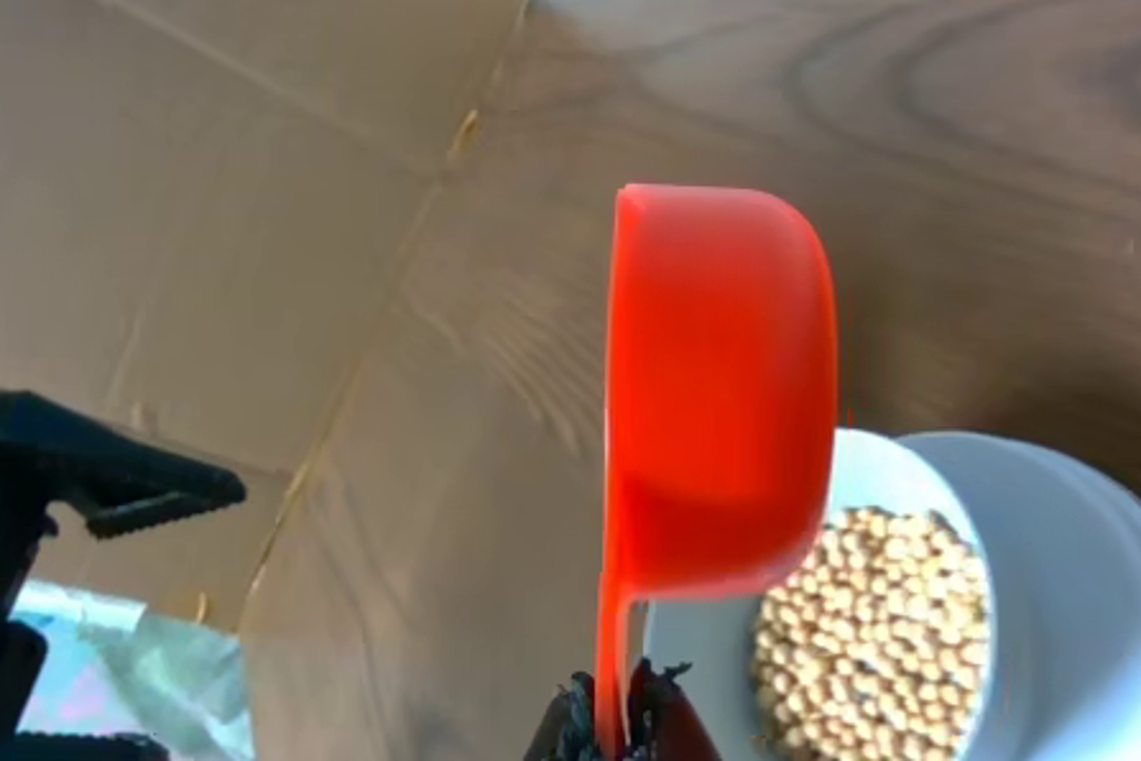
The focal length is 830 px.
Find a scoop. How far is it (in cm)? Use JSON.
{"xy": [718, 412], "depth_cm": 10.2}
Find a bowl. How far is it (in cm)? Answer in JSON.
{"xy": [884, 476], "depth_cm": 24.2}
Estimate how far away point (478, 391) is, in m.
0.648
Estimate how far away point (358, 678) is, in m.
0.657
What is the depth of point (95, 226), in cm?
78.6
